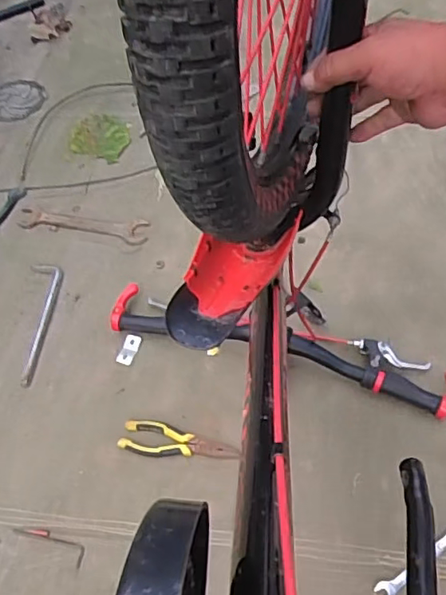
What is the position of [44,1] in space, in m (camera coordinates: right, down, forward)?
(-0.487, -0.804, 1.607)

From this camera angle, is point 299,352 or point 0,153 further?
point 0,153

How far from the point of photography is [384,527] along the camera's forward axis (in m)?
0.742

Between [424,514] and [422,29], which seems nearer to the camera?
[424,514]

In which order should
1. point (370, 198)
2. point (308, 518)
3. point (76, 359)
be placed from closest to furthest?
point (308, 518)
point (76, 359)
point (370, 198)

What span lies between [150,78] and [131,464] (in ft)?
2.136

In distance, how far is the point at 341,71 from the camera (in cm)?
44.1

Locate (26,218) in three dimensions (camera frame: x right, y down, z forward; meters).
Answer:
(-0.386, -0.153, 1.134)

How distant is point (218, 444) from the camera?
0.822 metres

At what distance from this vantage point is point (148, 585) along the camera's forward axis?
0.194 meters

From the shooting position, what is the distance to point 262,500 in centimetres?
31.6

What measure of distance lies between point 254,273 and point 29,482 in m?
0.506

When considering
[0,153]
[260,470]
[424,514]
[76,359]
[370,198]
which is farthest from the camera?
[0,153]

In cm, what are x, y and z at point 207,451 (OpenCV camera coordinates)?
(-2.2, 22.4, 81.6)

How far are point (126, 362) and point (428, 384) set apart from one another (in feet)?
1.560

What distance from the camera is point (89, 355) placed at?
94.1 cm

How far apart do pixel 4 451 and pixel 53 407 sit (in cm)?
9.5

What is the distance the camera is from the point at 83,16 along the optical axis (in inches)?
62.65

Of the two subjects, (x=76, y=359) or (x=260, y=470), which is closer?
(x=260, y=470)

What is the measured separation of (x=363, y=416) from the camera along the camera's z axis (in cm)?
83.3

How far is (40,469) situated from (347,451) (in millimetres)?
450

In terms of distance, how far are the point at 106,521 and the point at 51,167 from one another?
30.05 inches

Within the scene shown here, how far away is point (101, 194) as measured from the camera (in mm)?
1166
